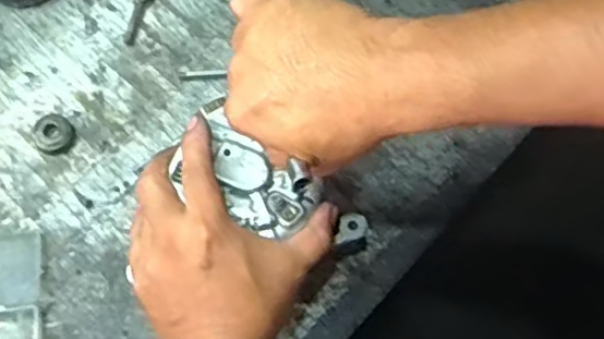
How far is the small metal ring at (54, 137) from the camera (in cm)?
70.5
